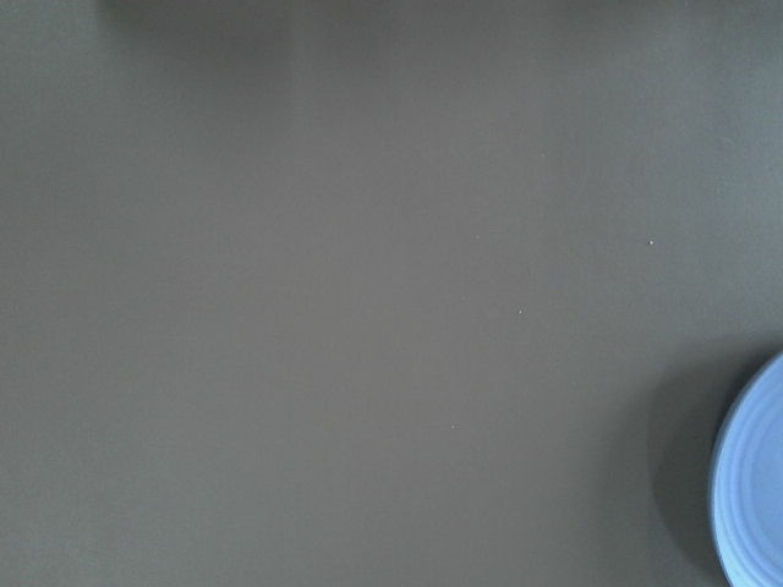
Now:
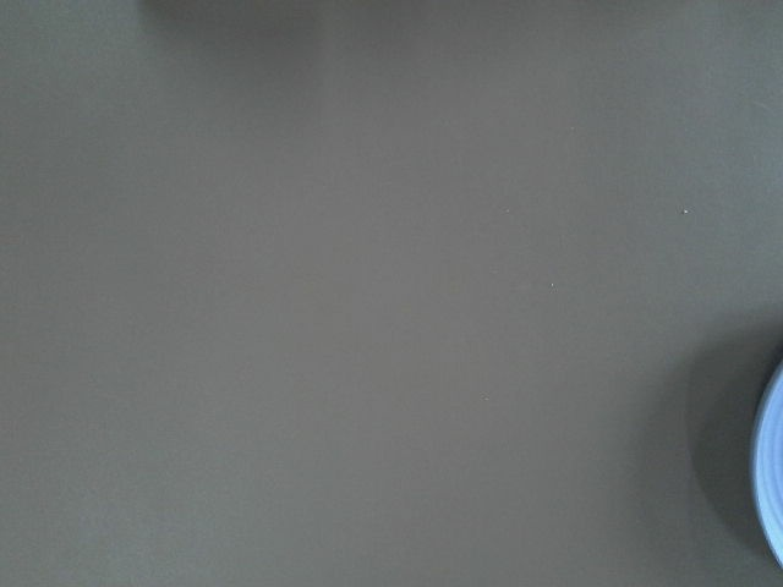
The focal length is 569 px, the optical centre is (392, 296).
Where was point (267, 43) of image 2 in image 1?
[233, 55]
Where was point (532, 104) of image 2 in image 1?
[504, 130]
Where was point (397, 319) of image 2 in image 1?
[362, 344]
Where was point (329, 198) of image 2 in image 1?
[295, 218]
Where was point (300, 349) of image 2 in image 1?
[261, 373]
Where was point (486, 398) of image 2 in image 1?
[451, 425]
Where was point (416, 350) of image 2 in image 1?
[382, 376]
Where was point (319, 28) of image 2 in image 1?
[289, 42]
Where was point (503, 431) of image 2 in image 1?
[468, 459]
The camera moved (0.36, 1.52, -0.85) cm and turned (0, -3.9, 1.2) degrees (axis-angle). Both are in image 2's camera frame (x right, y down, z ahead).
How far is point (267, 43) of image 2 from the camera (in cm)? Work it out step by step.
Match in image 1: (233, 55)
Lens distortion: small
Without the rotation = (233, 55) rotated by (0, 3.9, -1.2) degrees = (269, 62)
Shift in y = 62 - 43 = 19 px
Pixels from centre = 62 - 296 = -234 px
Depth = (focal length × move down - pixels from centre × move ahead) / shift = (569 × 1.52 - (-234) × (-0.85)) / 19 = (864.88 - 198.9) / 19 = 665.98 / 19 = 35.1 cm
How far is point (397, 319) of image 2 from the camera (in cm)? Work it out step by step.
Match in image 1: (362, 344)
Lens distortion: small
Without the rotation = (362, 344) rotated by (0, 3.9, -1.2) degrees = (402, 344)
Shift in y = 344 - 319 = 25 px
Pixels from centre = 344 - 296 = 48 px
Depth = (focal length × move down - pixels from centre × move ahead) / shift = (569 × 1.52 - 48 × (-0.85)) / 25 = (864.88 - (-40.8)) / 25 = 905.68 / 25 = 36.2 cm
